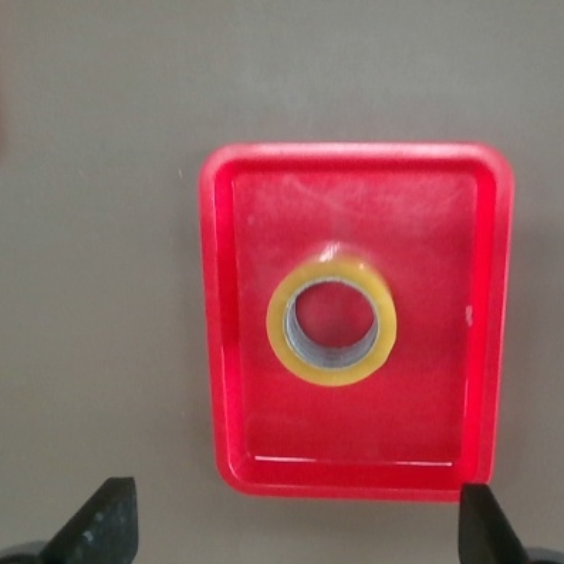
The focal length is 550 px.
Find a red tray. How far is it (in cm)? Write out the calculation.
Pixel: (418, 213)
Endpoints: (356, 144), (356, 496)
Span in the image = 496 - 144 = 352 px
Real span ≈ 33.0 cm
Distance = focal length × real span / span in the image = 550 × 33.0 / 352 = 51.6 cm
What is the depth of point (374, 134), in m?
0.477
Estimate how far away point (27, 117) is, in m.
0.494
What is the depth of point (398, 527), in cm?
56.9
